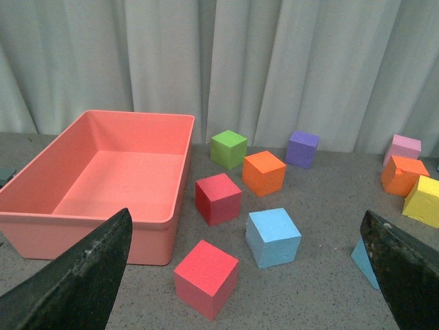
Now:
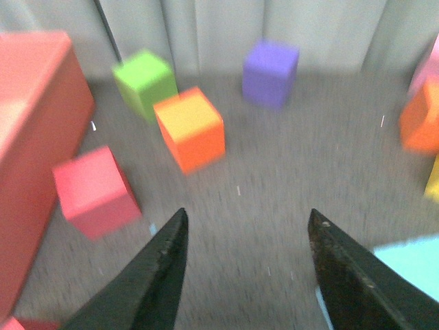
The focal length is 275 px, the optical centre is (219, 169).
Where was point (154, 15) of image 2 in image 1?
[238, 110]
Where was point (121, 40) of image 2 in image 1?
[215, 121]
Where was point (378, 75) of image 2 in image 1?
[365, 154]
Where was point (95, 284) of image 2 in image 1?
[223, 246]
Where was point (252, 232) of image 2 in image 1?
[307, 227]
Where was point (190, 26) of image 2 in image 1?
[255, 117]
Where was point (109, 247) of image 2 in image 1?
[226, 230]
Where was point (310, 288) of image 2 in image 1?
[346, 254]
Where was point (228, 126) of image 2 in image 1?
hidden
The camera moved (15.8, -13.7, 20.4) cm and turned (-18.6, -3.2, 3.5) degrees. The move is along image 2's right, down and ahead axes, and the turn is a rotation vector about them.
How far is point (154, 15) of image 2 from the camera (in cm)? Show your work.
Match in image 1: (238, 110)
Lens distortion: small
Without the rotation = (238, 110) rotated by (18.6, 3.2, -3.5) degrees = (250, 3)
Shift in x = 250 - 154 = 96 px
Pixels from centre = 250 - 219 = 31 px
Depth = (focal length · move right - pixels from centre · move ahead) / shift = (275 · 15.8 - 31 · 20.4) / 96 = (4345 - 632.4) / 96 = 3712.6 / 96 = 38.7 cm
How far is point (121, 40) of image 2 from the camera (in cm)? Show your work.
Match in image 1: (215, 121)
Lens distortion: small
Without the rotation = (215, 121) rotated by (18.6, 3.2, -3.5) degrees = (225, 20)
Shift in x = 225 - 121 = 104 px
Pixels from centre = 225 - 219 = 6 px
Depth = (focal length · move right - pixels from centre · move ahead) / shift = (275 · 15.8 - 6 · 20.4) / 104 = (4345 - 122.4) / 104 = 4222.6 / 104 = 40.6 cm
